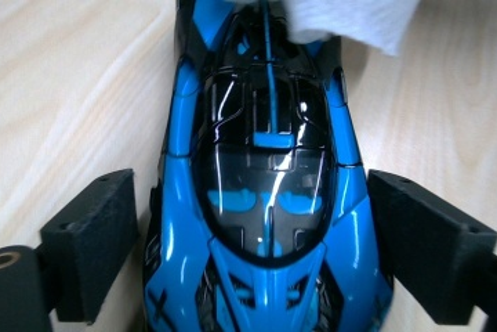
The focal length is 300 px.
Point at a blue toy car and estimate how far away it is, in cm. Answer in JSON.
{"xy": [261, 252], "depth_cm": 6.9}
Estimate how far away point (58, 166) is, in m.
0.11
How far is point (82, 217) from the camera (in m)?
0.06
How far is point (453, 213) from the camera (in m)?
0.06
